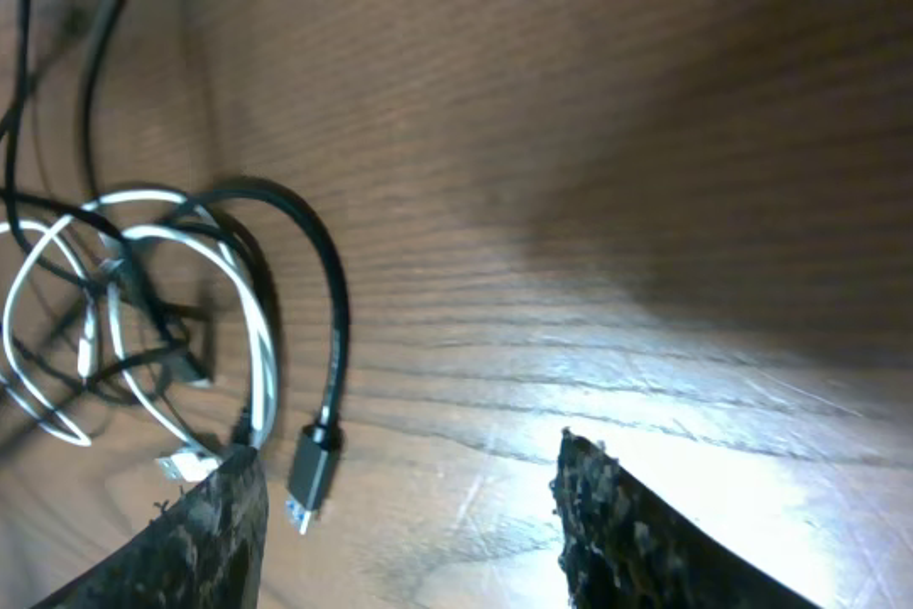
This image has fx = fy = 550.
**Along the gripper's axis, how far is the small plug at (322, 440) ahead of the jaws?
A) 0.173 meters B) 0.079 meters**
B) 0.079 meters

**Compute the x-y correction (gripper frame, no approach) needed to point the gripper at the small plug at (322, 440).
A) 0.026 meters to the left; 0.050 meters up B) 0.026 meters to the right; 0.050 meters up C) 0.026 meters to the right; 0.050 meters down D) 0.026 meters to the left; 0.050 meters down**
D) 0.026 meters to the left; 0.050 meters down

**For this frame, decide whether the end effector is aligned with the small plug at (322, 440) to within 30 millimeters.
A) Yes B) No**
B) No

